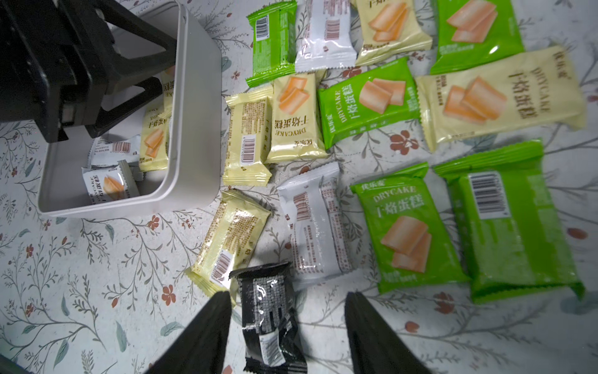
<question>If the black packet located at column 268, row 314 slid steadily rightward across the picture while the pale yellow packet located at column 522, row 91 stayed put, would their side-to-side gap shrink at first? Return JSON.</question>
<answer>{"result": "yes"}</answer>
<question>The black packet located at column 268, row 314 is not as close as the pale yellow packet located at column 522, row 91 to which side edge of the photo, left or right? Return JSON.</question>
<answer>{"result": "right"}</answer>
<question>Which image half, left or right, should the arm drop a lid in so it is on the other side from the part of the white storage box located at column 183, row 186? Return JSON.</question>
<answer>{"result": "right"}</answer>
